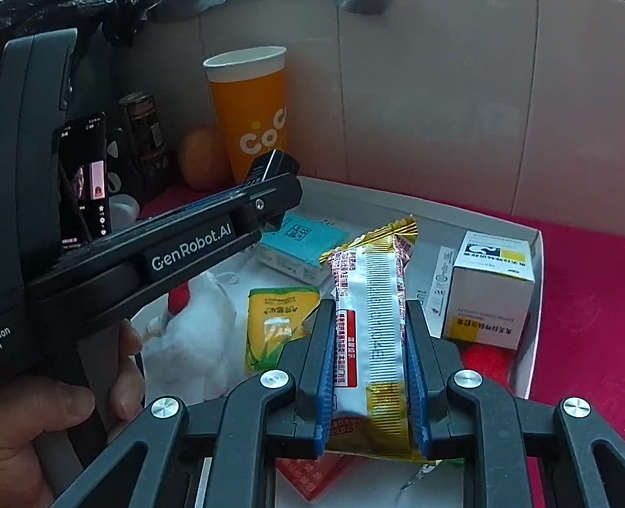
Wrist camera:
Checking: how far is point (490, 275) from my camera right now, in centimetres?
Point (490, 275) sits about 18.8 cm away.
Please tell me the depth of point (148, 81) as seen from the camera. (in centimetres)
47.1 cm or so.
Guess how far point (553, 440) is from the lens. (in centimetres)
5.5 cm, roughly.
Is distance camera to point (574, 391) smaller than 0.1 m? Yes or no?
no
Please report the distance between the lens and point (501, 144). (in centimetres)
Depth: 30.9 cm.
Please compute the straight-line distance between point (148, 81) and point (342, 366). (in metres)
Around 0.545 m, point to point.
